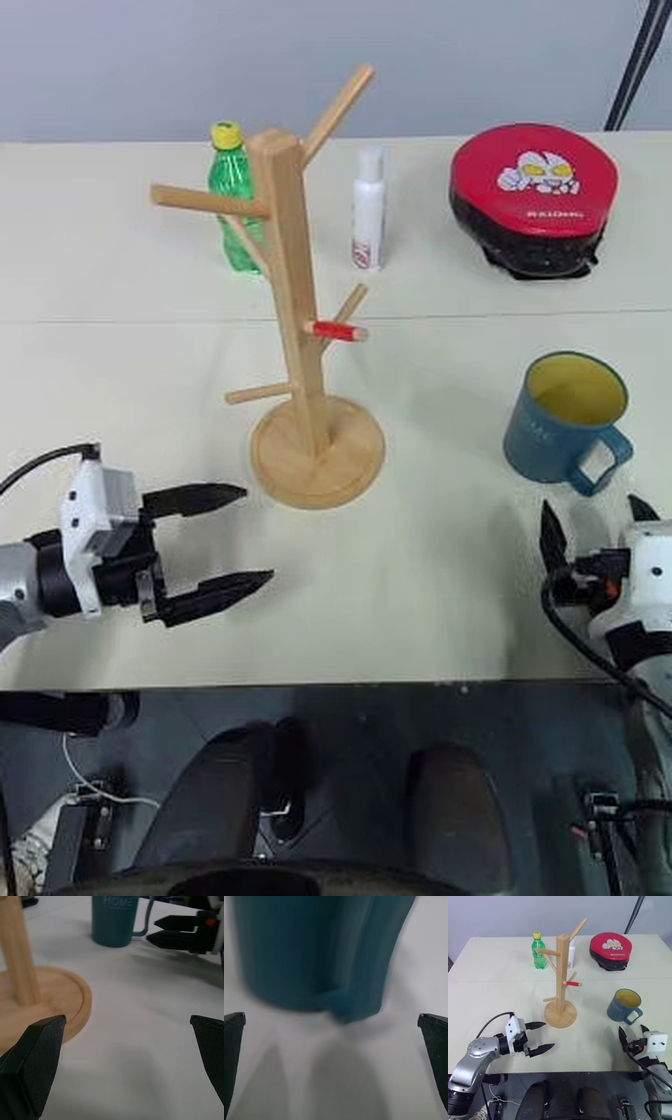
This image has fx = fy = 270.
* **farther of the spot at pixel <381, 1109> and the spot at pixel <277, 1029>:** the spot at pixel <277, 1029>
* **the spot at pixel <372, 907> distance from viewpoint:** 9.1 cm
* **closer to camera (the spot at pixel <262, 1098> vs the spot at pixel <256, 995>):** the spot at pixel <262, 1098>
* **the spot at pixel <258, 1116> observed depth:** 10.1 cm
* **distance from the spot at pixel <372, 907> to the spot at pixel <277, 1029>:** 7.4 cm
* **the spot at pixel <255, 919> depth (from camera):** 11.0 cm
* **measured distance the spot at pixel <255, 919> to the spot at pixel <258, 1116>:** 8.1 cm
* **3D dist the spot at pixel <381, 1109> to the spot at pixel <256, 995>:** 8.6 cm
